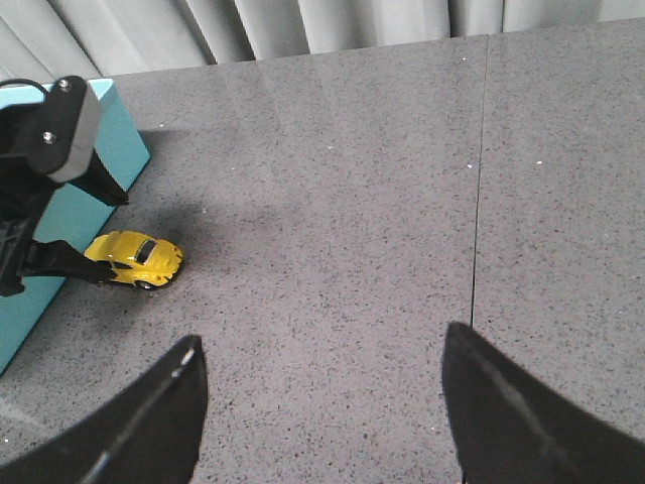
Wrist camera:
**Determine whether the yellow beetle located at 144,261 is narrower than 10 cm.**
Yes

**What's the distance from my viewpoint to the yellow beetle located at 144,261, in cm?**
Approximately 44.0 cm

